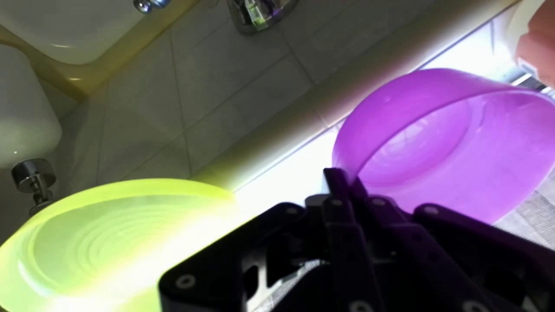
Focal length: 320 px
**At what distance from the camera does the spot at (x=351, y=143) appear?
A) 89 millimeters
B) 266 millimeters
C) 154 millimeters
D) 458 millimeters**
C)

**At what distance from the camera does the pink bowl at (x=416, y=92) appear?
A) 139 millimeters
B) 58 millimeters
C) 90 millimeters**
A)

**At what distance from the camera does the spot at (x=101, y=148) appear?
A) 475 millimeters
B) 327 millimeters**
B)

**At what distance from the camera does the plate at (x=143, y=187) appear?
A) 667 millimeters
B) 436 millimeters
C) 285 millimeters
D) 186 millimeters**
D)

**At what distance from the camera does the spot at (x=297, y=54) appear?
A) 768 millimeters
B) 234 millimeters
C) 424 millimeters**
B)

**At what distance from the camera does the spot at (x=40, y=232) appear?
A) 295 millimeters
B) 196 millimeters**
B)

